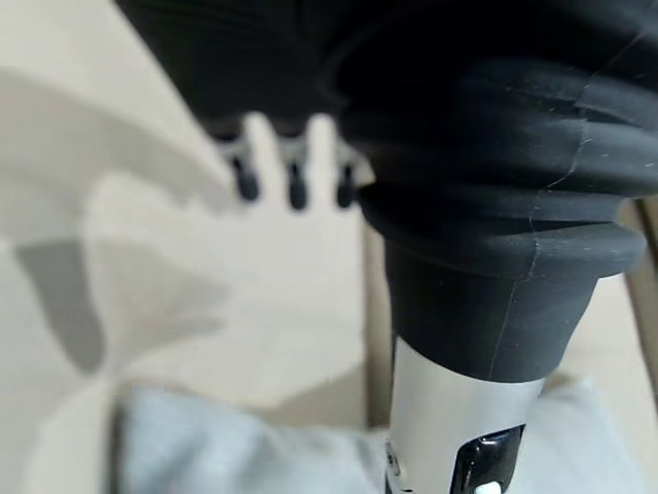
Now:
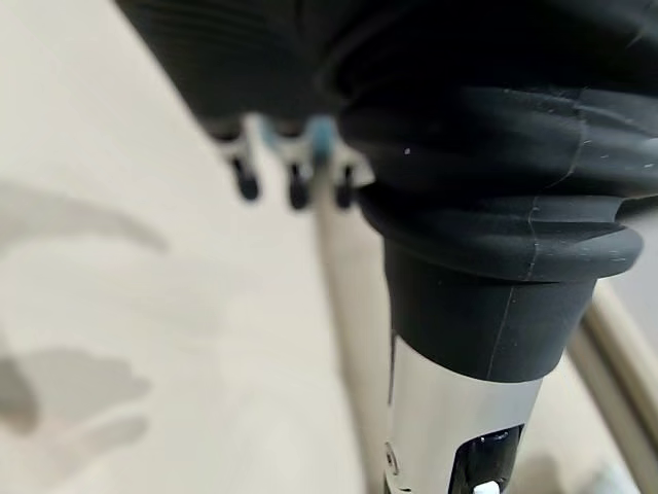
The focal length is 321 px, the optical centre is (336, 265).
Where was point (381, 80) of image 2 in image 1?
on the gripper
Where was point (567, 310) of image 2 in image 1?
on the gripper
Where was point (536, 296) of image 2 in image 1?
on the gripper
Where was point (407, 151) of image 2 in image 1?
on the gripper
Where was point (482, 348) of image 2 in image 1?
on the gripper
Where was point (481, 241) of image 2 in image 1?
on the gripper
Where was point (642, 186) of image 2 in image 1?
on the gripper
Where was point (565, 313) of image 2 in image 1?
on the gripper
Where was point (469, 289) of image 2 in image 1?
on the gripper
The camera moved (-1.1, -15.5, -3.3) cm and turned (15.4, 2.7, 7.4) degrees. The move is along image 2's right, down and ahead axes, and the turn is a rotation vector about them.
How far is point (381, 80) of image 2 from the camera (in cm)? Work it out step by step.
In image 1: it moves with the camera, so can't triangulate
Depth: about 6.8 cm
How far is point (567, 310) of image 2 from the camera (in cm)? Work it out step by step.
In image 1: it moves with the camera, so can't triangulate
Depth: about 7.6 cm
